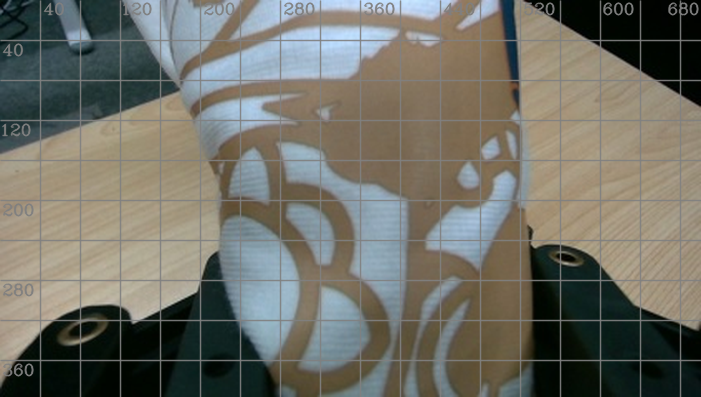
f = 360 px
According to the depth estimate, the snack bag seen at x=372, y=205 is 0.055 m from the camera.
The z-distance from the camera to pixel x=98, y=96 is 1.118 m.
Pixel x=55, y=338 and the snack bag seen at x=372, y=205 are 0.059 m apart.
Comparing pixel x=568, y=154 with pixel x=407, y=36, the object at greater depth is pixel x=568, y=154.
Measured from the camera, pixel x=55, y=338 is 0.061 m away.
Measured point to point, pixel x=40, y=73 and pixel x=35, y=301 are 1.364 m apart.
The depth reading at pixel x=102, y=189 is 0.230 m.
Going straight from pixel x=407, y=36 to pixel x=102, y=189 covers 0.245 m.
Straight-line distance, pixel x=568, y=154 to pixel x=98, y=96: 1.308 m.
